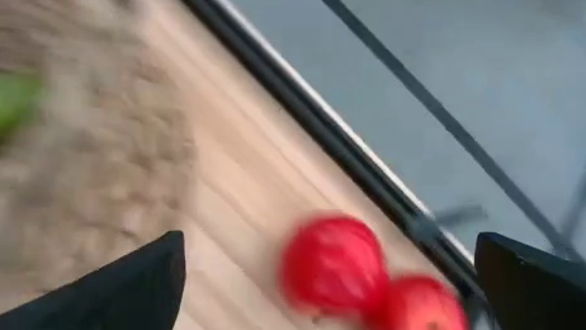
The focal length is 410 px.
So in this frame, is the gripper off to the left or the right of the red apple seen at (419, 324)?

Left

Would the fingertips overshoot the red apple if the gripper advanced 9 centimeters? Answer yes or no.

No

